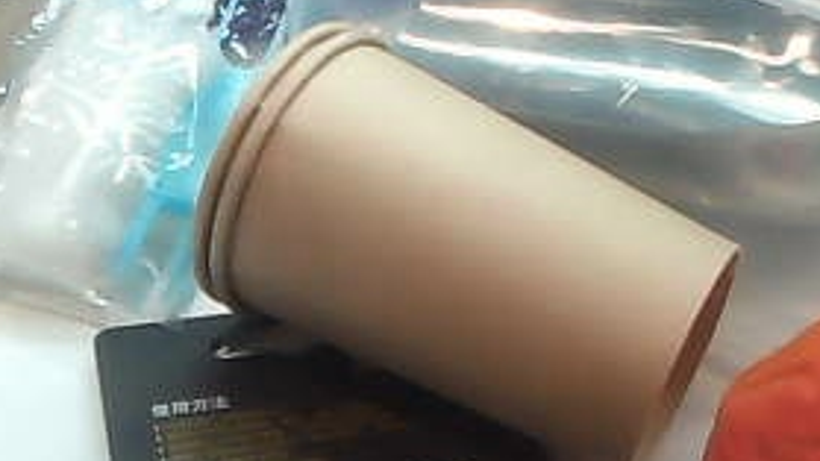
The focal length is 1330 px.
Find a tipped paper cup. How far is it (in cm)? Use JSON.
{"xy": [474, 245], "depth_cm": 26.0}
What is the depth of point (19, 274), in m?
0.315
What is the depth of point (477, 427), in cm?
28.7
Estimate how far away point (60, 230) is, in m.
0.312
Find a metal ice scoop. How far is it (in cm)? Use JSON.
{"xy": [698, 71], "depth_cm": 28.5}
